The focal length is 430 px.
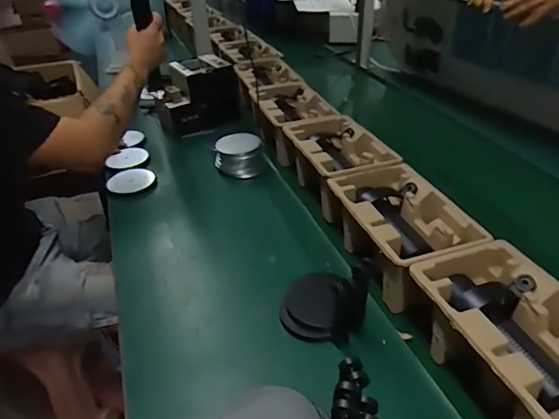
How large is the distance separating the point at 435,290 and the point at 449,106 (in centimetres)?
95.8

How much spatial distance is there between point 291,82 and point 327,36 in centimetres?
76.0

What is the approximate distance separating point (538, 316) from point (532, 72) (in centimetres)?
74.4

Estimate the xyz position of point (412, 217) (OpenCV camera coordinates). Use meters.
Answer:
(0.201, 0.012, 0.648)

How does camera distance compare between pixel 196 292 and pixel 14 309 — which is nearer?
pixel 196 292

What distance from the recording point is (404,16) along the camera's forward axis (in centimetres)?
125.6

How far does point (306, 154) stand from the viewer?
0.759 m

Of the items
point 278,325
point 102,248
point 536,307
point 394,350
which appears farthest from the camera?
point 102,248

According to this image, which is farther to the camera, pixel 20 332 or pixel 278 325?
pixel 20 332

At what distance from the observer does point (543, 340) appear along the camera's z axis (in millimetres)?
464

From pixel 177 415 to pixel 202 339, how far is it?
99 mm

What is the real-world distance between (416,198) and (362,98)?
996 mm

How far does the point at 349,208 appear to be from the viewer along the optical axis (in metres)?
0.631

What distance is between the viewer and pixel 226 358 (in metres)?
0.587

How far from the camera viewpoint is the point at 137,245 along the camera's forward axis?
30.04 inches

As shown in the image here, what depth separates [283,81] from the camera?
1097mm

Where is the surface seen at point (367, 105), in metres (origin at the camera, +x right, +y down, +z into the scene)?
(0.322, -0.383, 1.585)

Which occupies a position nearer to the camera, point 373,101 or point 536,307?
point 536,307

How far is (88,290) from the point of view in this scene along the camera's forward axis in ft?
2.896

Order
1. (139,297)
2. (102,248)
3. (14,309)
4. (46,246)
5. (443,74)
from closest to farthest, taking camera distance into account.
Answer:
(139,297) < (14,309) < (46,246) < (102,248) < (443,74)

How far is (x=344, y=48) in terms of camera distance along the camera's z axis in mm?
1596

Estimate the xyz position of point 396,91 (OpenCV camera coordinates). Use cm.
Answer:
(38.2, -38.6, 140.9)

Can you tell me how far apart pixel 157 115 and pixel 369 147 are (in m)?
0.598
